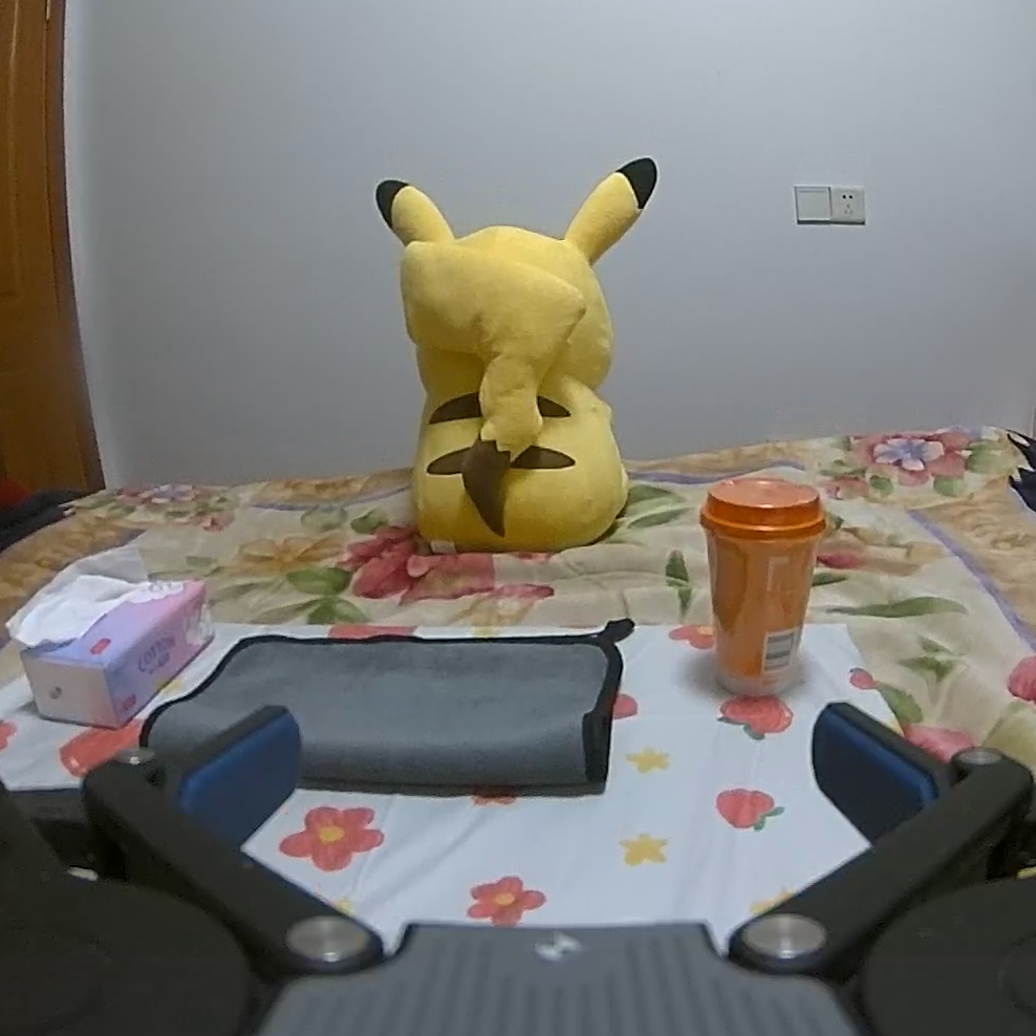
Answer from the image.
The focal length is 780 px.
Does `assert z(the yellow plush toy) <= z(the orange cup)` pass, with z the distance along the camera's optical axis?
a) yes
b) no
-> b)
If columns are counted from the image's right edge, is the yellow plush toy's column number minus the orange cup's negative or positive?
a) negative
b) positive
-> b)
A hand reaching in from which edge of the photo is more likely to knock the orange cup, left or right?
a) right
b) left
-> a)
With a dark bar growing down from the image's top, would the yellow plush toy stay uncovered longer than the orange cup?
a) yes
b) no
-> b)
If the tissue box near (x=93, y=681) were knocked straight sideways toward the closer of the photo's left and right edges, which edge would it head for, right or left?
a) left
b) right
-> a)
